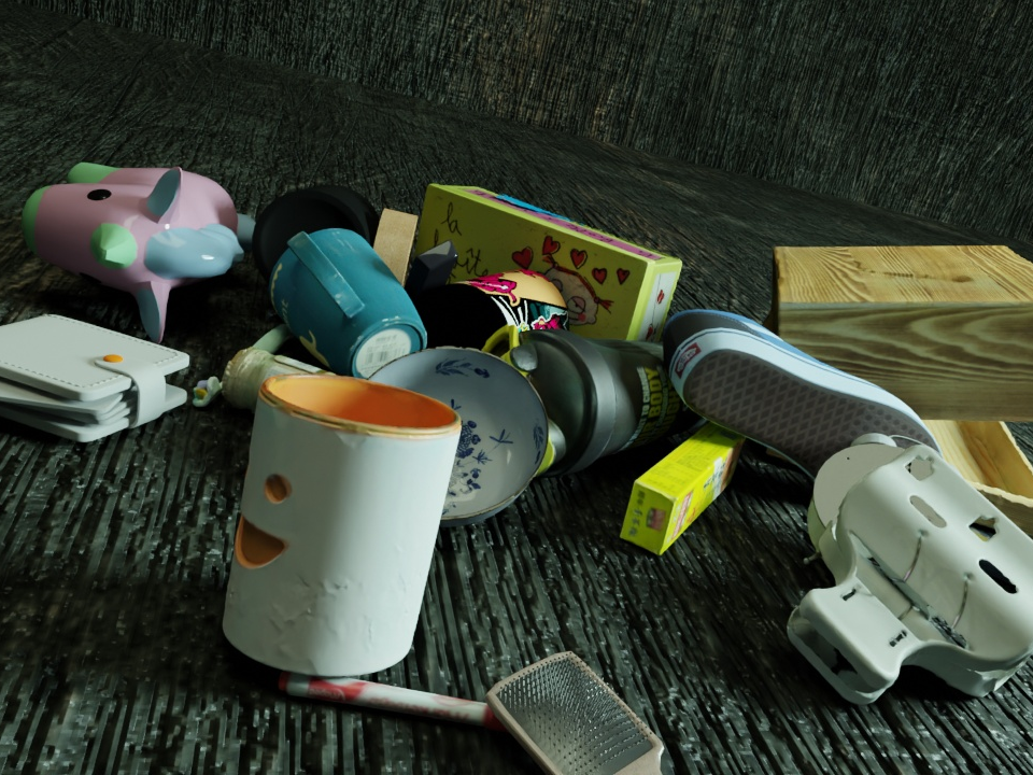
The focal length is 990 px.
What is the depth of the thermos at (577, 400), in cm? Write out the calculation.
Opposite edges: (505, 327), (574, 473)
Real size across the line of sight ≈ 11.2 cm
Size in pixels = √((574 − 505)² + (473 − 327)²) = 161 px
Depth = focal length × real size ÷ size in pixels = 990 × 11.2 ÷ 161 = 68.9 cm
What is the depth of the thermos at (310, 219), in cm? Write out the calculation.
Opposite edges: (253, 257), (375, 208)
Real size across the line of sight ≈ 11.3 cm
Size in pixels = √((375 − 253)² + (257 − 208)²) = 131 px
Depth = focal length × real size ÷ size in pixels = 990 × 11.3 ÷ 131 = 85.4 cm
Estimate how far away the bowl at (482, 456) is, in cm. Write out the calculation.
Opposite edges: (423, 349), (501, 511)
Real size across the line of sight ≈ 10.2 cm
Size in pixels = √((501 − 423)² + (511 − 349)²) = 180 px
Depth = focal length × real size ÷ size in pixels = 990 × 10.2 ÷ 180 = 56.1 cm
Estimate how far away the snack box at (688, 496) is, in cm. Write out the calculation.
Opposite edges: (729, 432), (625, 540)
Real size across the line of sight ≈ 9.7 cm
Size in pixels = √((729 − 625)² + (540 − 432)²) = 150 px
Depth = focal length × real size ÷ size in pixels = 990 × 9.7 ÷ 150 = 64.0 cm
